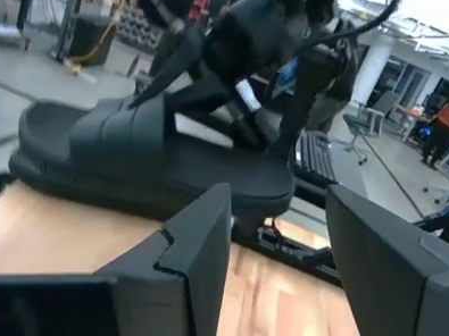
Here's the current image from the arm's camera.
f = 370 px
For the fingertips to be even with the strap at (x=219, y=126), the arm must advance 25.6 cm.
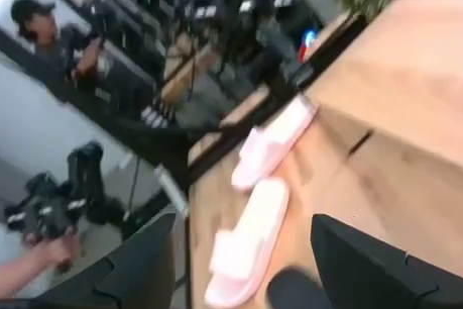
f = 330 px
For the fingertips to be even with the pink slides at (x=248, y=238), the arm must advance 36.3 cm.
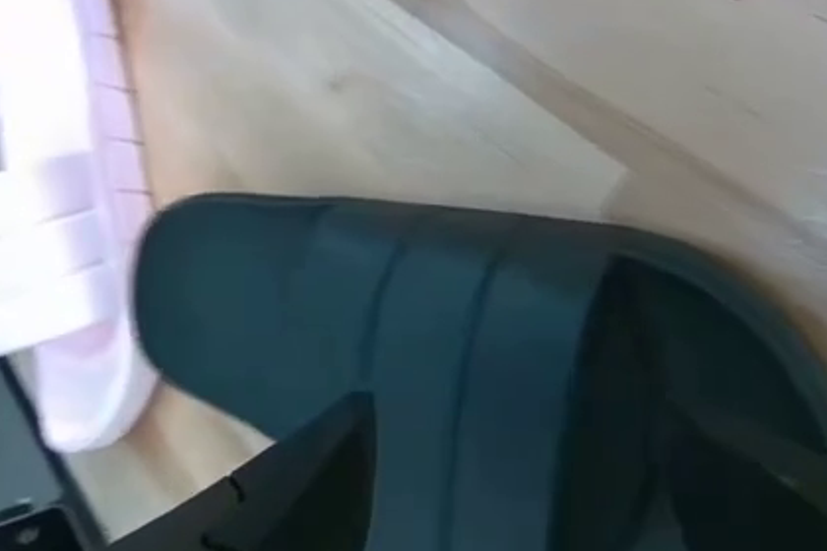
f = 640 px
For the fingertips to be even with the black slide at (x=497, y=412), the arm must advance 2.3 cm.
